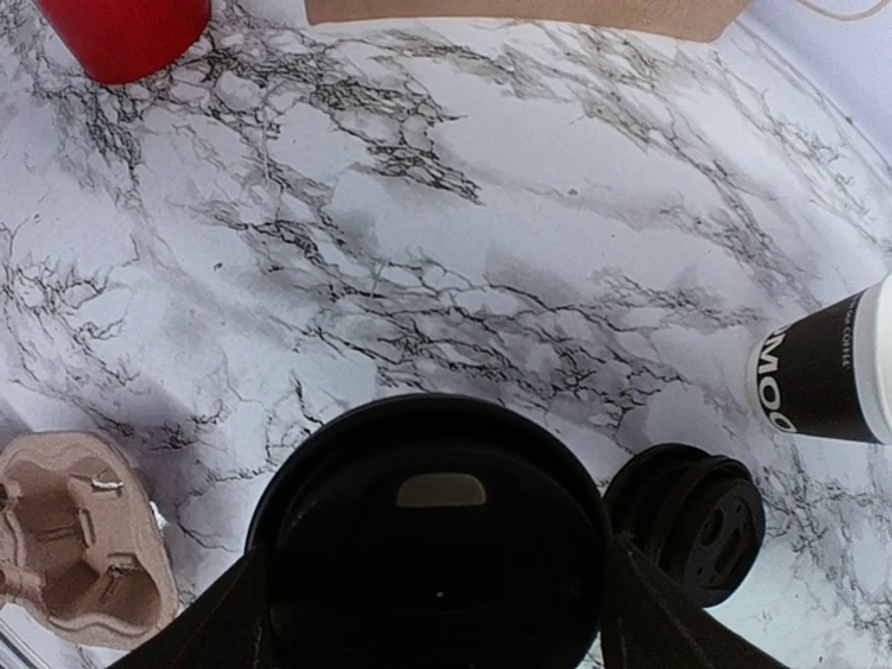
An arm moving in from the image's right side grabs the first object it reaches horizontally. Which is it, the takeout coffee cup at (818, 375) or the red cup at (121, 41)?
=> the takeout coffee cup
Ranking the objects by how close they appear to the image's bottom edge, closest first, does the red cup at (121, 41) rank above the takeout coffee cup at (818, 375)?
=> no
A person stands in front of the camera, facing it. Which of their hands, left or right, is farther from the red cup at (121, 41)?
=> left
